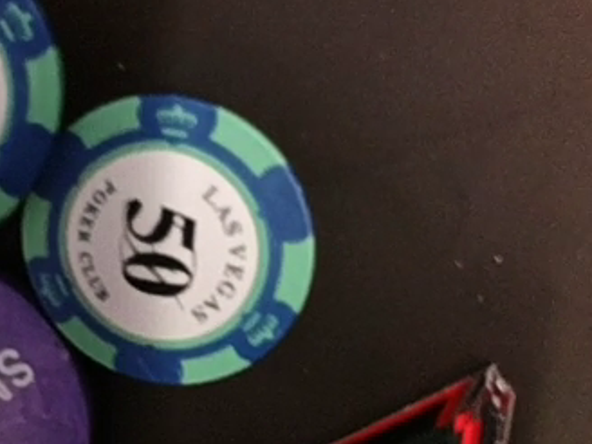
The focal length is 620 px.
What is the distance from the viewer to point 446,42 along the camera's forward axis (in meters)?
0.07

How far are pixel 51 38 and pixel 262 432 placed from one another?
61 millimetres

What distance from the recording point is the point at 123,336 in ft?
0.27

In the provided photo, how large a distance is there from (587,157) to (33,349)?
8.2 centimetres

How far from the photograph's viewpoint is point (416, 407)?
8.5 centimetres

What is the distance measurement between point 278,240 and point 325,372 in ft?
0.07

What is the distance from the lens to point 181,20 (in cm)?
7.3

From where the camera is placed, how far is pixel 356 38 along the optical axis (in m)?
0.07

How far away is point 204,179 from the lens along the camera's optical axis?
0.08m

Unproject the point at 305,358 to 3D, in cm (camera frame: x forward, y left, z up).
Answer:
(8.3, -0.1, -1.9)

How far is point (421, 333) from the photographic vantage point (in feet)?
0.27

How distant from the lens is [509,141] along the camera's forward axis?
3.00 inches

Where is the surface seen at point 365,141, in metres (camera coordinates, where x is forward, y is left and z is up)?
(0.076, -0.009, 0.010)

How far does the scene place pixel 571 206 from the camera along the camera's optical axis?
7.8cm

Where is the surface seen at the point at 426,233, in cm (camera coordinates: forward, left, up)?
(7.9, -1.7, -0.2)
